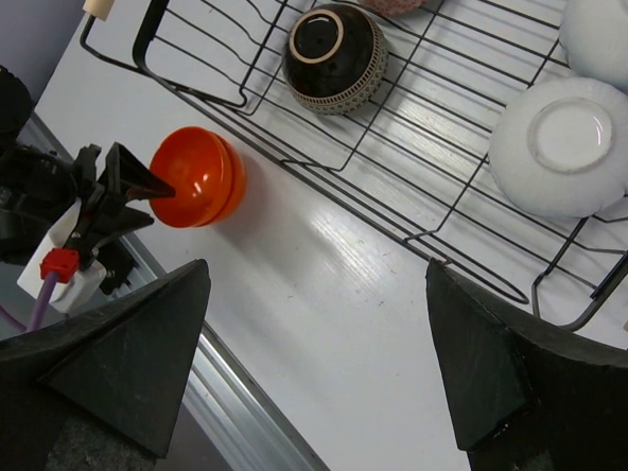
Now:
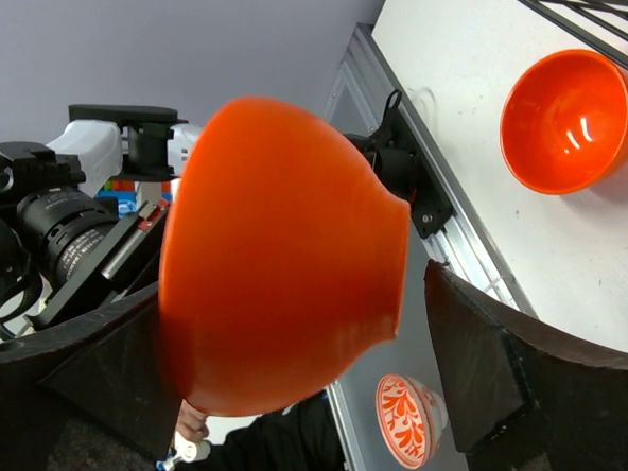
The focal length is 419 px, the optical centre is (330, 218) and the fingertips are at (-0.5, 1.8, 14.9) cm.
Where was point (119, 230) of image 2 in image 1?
out of view
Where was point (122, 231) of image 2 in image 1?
out of view
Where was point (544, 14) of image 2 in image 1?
[184, 99]
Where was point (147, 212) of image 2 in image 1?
out of view
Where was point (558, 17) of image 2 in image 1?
[193, 103]
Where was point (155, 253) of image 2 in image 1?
out of view
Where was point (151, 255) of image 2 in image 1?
out of view
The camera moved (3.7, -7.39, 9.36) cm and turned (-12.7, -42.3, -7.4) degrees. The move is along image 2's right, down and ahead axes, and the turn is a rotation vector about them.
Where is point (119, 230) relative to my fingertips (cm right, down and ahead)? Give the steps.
In image 1: out of view, so can't triangulate
Depth ~ 21.4 cm
Right of the camera = (x - centre x) * depth / focal length = (119 - 330) * 21.4 / 419 = -10.8 cm
Down from the camera = (y - centre y) * depth / focal length = (230 - 218) * 21.4 / 419 = 0.6 cm
From the fingertips = (right, down, depth) - fingertips = (-10.8, 0.6, 21.4) - (-0.5, 1.8, 14.9) = (-10.3, -1.2, 6.5) cm
Would the fingertips close on that exact spot? no
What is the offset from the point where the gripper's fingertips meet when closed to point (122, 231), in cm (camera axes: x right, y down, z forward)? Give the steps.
In image 1: out of view, so can't triangulate
Depth ~ 21.3 cm
Right of the camera = (x - centre x) * depth / focal length = (122 - 330) * 21.3 / 419 = -10.6 cm
Down from the camera = (y - centre y) * depth / focal length = (231 - 218) * 21.3 / 419 = 0.7 cm
From the fingertips = (right, down, depth) - fingertips = (-10.6, 0.7, 21.3) - (-0.5, 1.8, 14.9) = (-10.1, -1.1, 6.4) cm
Would the fingertips close on that exact spot? no
